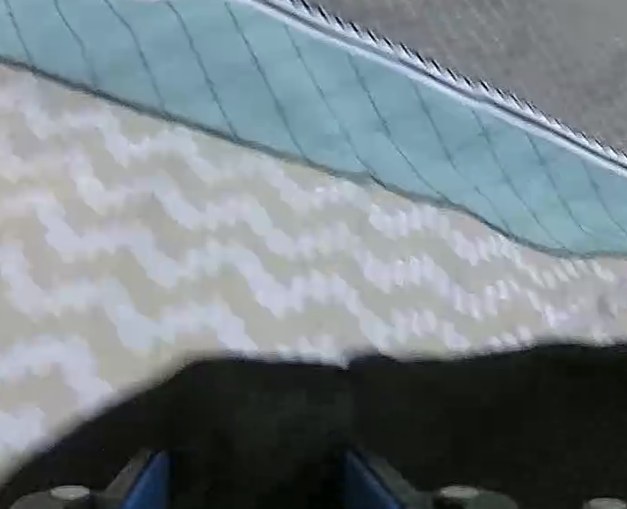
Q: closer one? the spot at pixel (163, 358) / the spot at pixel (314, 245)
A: The spot at pixel (163, 358), I think.
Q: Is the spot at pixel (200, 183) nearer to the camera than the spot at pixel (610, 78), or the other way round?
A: The spot at pixel (200, 183), I think.
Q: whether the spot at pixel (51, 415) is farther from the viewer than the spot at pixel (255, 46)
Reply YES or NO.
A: NO
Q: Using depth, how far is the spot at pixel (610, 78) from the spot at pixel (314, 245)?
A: Close to 245 millimeters.
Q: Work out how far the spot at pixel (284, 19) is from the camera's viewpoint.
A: The camera is 330 millimeters from the spot at pixel (284, 19).
